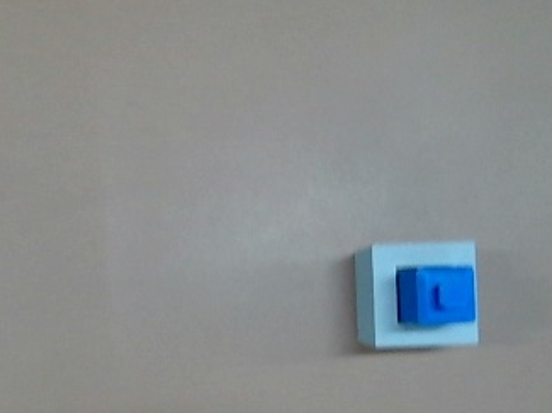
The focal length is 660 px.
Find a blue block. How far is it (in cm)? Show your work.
Pixel: (437, 296)
Edges: (436, 267), (436, 325)
Apparent span = 325 - 267 = 58 px
Actual span: about 4.6 cm
Depth = focal length * actual span / apparent span = 660 * 4.6 / 58 = 52.3 cm
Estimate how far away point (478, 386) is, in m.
0.65
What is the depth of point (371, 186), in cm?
65.6
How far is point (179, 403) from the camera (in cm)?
66.1
